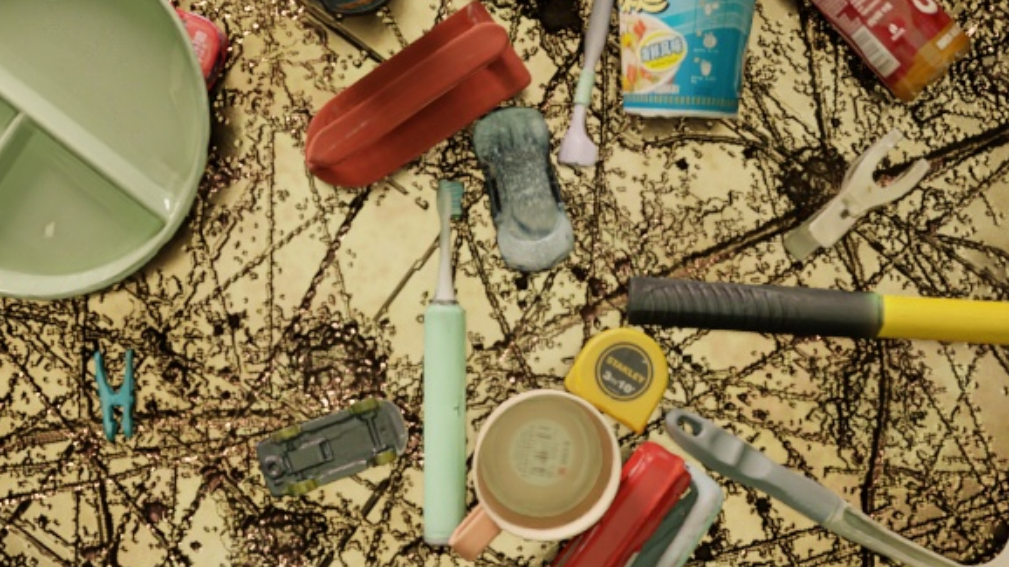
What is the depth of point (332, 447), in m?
0.95
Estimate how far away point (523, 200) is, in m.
0.98
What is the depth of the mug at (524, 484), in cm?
93.7
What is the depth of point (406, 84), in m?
0.94
